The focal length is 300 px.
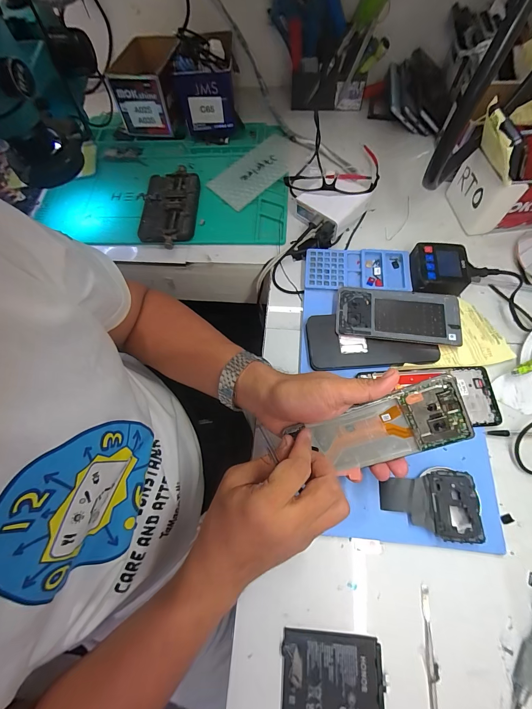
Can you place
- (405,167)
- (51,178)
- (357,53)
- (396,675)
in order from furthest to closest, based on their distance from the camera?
(405,167) > (357,53) > (51,178) > (396,675)

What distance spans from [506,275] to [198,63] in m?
0.62

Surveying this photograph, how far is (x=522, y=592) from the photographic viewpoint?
30.7 cm

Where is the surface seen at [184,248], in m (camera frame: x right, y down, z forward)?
(-0.133, -0.173, 0.496)

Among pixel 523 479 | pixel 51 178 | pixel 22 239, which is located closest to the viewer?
pixel 22 239

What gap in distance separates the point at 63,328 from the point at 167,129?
54.5 centimetres

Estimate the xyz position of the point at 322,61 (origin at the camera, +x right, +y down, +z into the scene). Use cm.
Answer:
(10.3, -53.7, 55.5)

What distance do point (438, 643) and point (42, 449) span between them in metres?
0.40

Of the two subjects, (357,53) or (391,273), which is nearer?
(391,273)

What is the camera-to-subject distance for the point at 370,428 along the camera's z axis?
29.3 cm

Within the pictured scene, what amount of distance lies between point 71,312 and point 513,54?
0.70 meters

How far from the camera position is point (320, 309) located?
1.391 ft

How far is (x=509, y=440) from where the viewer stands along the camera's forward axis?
0.36m

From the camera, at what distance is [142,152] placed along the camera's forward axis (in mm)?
597

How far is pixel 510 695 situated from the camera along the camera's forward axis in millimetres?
277

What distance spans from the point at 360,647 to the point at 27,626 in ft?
0.94

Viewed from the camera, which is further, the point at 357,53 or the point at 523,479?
the point at 357,53

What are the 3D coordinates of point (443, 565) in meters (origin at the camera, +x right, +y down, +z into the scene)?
(0.185, 0.220, 0.315)

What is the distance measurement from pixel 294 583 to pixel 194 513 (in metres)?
0.16

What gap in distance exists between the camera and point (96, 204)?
0.56 meters

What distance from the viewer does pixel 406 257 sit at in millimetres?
447

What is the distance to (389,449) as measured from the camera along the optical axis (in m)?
0.30
